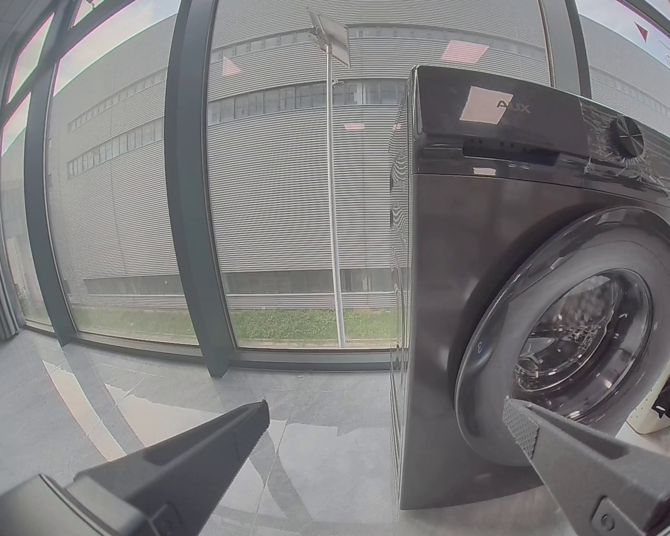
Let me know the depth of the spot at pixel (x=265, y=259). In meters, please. It's about 1.008 m away.
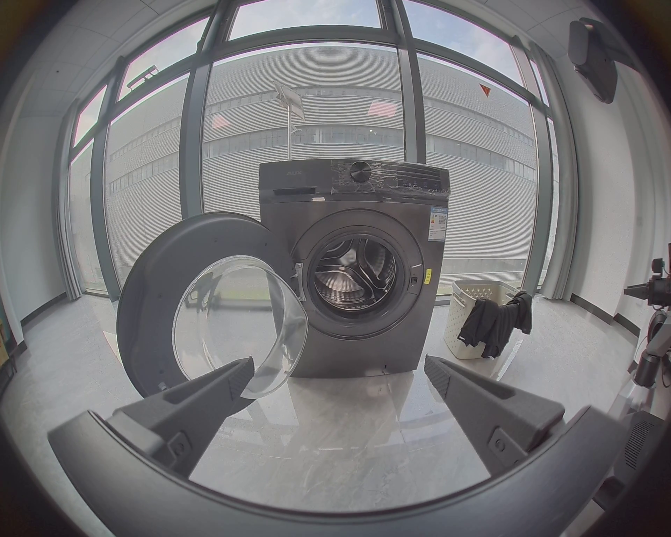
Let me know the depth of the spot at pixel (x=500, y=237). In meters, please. It's about 1.207 m away.
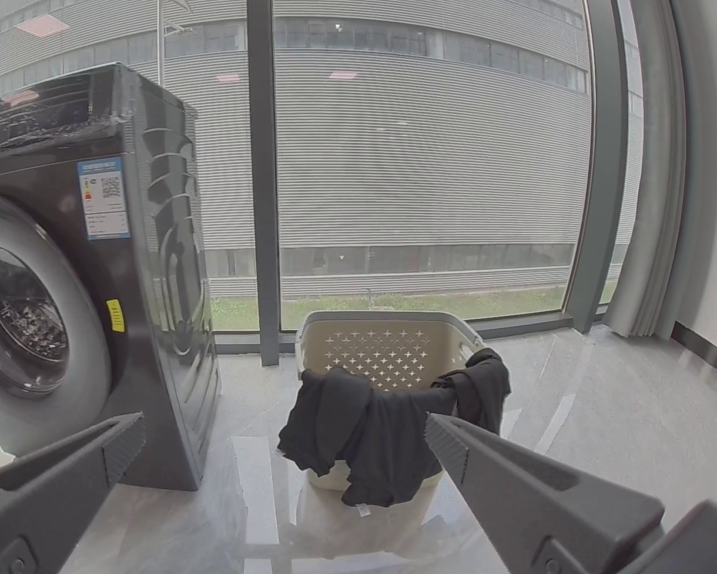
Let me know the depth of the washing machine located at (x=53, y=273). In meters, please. It's about 0.276 m away.
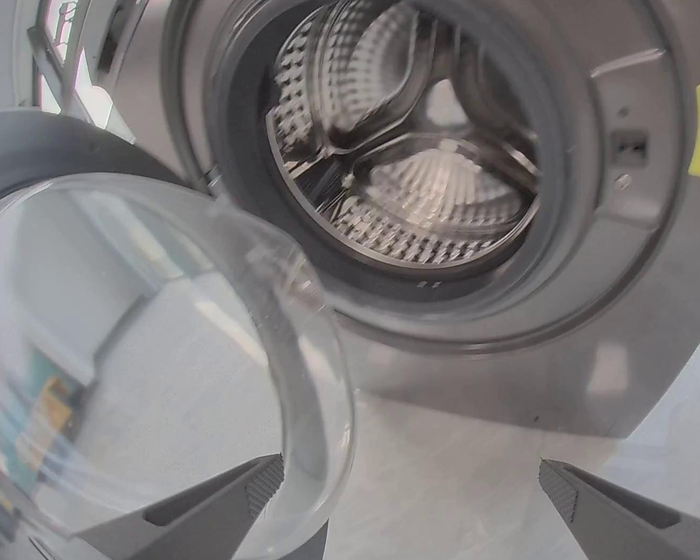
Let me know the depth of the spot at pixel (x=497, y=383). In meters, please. It's about 0.312 m away.
